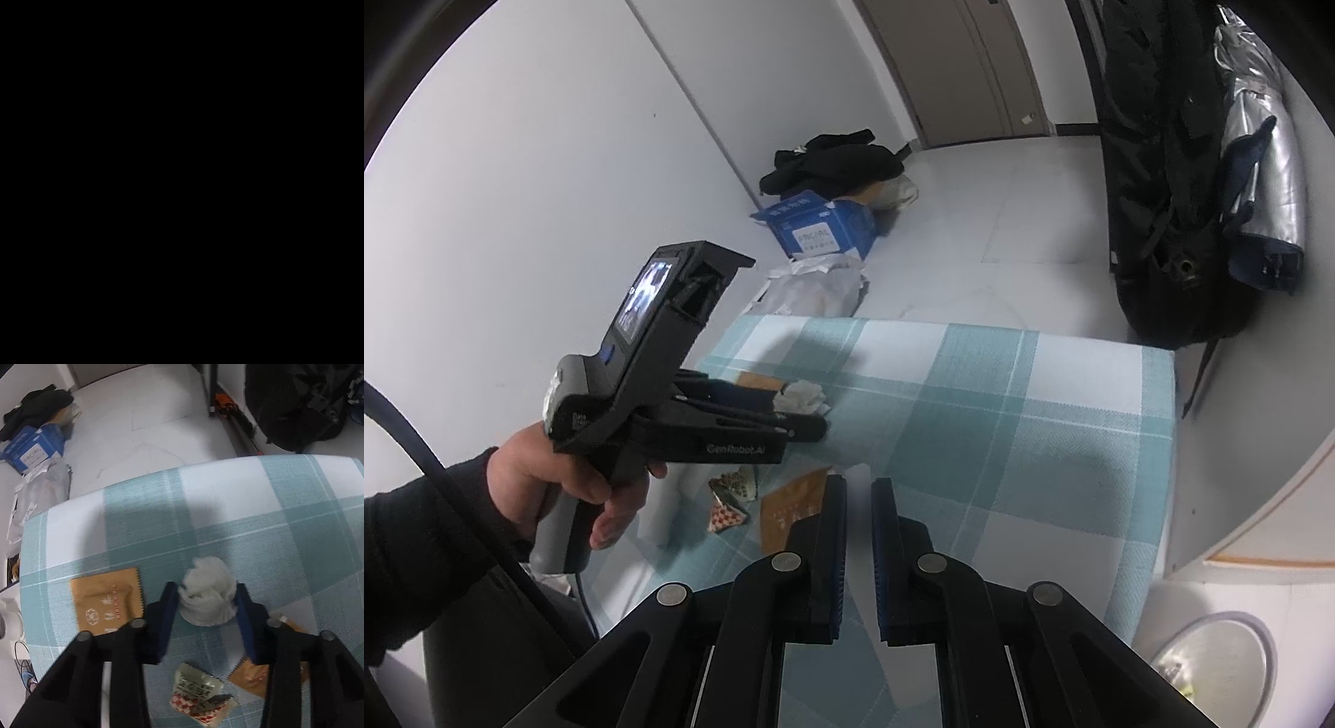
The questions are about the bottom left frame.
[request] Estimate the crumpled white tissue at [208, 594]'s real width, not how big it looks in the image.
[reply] Close to 3.4 centimeters.
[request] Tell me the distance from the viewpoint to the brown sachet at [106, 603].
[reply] 11.9 centimeters or so.
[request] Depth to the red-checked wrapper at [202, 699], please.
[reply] About 9.4 centimeters.
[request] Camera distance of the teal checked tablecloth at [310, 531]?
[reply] Approximately 13.8 centimeters.
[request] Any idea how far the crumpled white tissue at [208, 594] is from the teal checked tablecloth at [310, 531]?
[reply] I'd say 10.2 centimeters.
